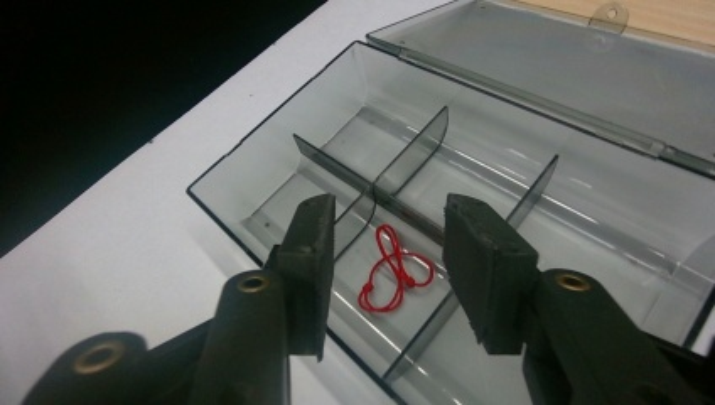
**Looking at this photo, what's the depth of the spot at pixel (591, 235)?
[A] 160 mm
[B] 42 mm
[C] 312 mm
[D] 82 mm**
A

**Looking at this photo, what's the depth of the spot at pixel (221, 71)?
[A] 191 mm
[B] 461 mm
[C] 716 mm
[D] 297 mm**
D

**Looking at this photo, what's the depth of the spot at pixel (130, 306)?
[A] 614 mm
[B] 346 mm
[C] 195 mm**
C

**Looking at this photo, what's the depth of the spot at pixel (373, 211)?
[A] 184 mm
[B] 90 mm**
A

